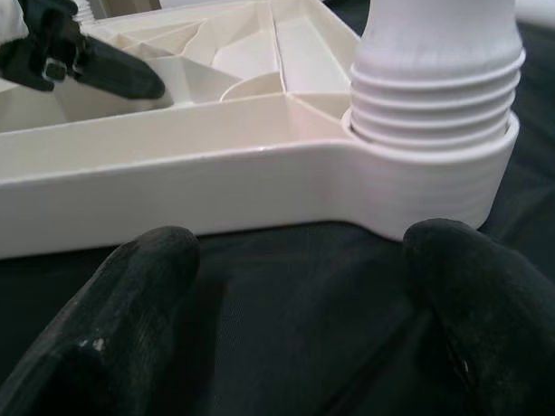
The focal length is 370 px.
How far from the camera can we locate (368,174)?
0.11m

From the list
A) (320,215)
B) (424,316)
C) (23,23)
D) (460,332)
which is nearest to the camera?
(460,332)

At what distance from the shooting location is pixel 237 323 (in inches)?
4.13

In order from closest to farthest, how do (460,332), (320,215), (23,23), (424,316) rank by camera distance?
(460,332), (424,316), (320,215), (23,23)

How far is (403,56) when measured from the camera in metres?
0.09

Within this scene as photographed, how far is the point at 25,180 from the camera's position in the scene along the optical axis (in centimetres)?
11.3

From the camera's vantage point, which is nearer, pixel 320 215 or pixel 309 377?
pixel 309 377

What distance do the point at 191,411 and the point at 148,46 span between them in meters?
0.28

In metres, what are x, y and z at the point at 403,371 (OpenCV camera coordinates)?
(0.030, 0.039, 0.088)

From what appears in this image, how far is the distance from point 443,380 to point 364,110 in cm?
7.3

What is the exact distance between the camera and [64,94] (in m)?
0.24

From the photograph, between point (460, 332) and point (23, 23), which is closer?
point (460, 332)

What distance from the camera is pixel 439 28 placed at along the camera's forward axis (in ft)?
0.29

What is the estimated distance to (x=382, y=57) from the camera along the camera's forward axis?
0.318 feet

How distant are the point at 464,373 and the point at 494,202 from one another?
0.248ft

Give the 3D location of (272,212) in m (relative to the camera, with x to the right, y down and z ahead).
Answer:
(-0.002, 0.001, 0.130)

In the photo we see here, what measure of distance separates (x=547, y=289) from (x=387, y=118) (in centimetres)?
5.8

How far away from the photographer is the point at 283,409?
8.5 cm

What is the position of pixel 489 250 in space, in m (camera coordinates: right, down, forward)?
(0.042, 0.008, 0.073)

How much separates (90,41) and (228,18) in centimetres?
22.6

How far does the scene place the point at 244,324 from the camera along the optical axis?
10.4cm

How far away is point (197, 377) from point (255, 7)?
1.391 ft

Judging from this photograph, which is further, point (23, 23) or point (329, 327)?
point (23, 23)
